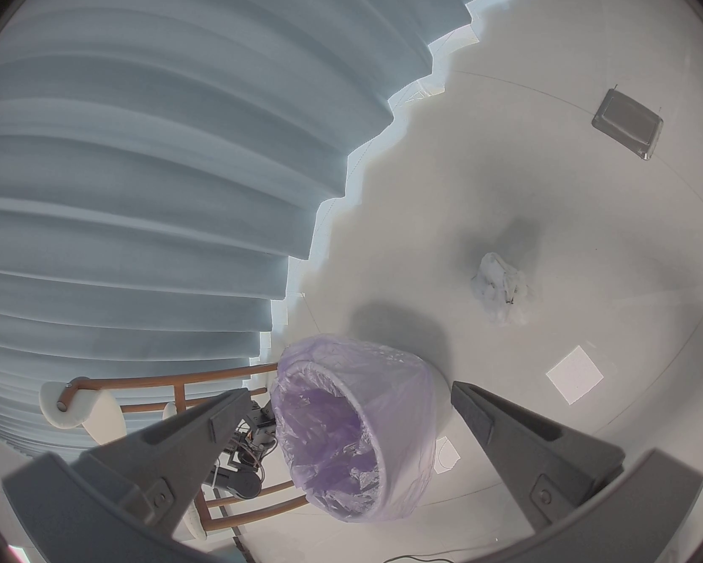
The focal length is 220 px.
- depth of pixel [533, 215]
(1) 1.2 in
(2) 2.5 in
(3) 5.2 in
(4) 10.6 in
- 4
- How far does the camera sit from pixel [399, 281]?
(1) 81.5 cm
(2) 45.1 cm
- 2
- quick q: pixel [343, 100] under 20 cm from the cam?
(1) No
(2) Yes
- 1
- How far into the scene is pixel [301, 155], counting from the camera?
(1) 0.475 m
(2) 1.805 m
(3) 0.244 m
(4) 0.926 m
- 1
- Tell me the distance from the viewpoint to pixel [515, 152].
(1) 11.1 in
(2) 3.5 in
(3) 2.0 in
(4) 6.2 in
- 1
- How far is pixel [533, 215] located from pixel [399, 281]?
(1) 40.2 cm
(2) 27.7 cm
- 2
